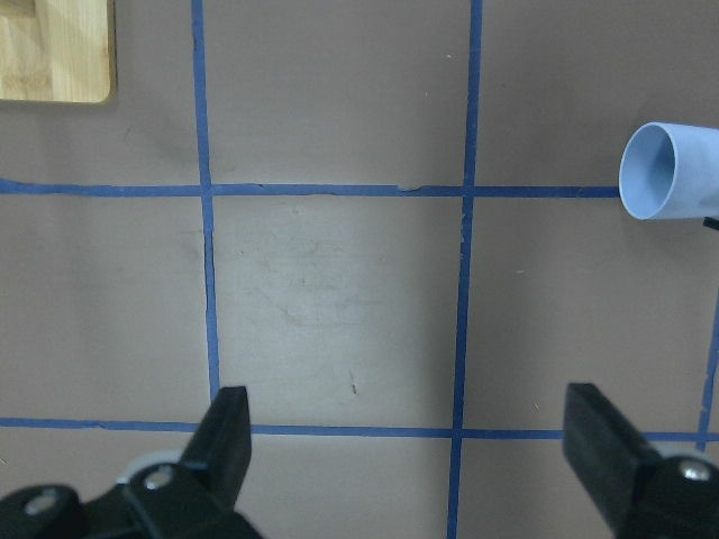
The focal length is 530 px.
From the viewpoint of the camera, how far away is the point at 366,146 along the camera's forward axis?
0.471m

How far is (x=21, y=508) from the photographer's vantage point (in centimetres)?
9.0

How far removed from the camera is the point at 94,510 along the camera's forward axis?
9.9cm

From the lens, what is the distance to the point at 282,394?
519mm

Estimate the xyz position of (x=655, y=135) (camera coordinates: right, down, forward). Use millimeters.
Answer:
(236, -109, 431)

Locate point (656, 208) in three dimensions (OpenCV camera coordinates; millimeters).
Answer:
(243, -50, 443)

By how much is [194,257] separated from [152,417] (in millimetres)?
172

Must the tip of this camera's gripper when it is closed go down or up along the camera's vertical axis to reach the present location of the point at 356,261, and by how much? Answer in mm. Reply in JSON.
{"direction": "up", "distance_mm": 45}

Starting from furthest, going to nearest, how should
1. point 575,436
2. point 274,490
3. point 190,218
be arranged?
point 274,490, point 190,218, point 575,436

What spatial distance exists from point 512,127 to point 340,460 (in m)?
0.361

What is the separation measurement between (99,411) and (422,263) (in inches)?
14.03

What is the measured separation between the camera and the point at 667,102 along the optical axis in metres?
0.458

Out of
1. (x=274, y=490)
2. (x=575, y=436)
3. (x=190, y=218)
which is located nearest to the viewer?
(x=575, y=436)

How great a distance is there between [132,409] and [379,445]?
25.0 centimetres

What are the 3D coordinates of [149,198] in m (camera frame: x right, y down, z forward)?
(-0.202, -0.064, 0.485)

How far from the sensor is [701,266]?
484 millimetres

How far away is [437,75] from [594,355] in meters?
0.299

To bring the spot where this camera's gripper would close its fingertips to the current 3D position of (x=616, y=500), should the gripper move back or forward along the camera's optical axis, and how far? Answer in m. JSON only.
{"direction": "back", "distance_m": 0.046}

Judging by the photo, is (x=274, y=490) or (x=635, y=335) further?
(x=274, y=490)

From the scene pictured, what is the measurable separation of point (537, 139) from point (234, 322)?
0.327 metres

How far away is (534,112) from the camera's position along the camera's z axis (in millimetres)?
461

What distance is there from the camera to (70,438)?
0.534m

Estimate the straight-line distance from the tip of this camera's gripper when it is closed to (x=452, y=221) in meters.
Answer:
0.338

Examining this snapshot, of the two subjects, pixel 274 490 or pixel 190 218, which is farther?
pixel 274 490

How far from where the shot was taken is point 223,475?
11.9 centimetres

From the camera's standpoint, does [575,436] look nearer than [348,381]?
Yes

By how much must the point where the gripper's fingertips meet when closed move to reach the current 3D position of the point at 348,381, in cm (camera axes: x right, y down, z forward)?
(-3.1, 7.2, 35.5)
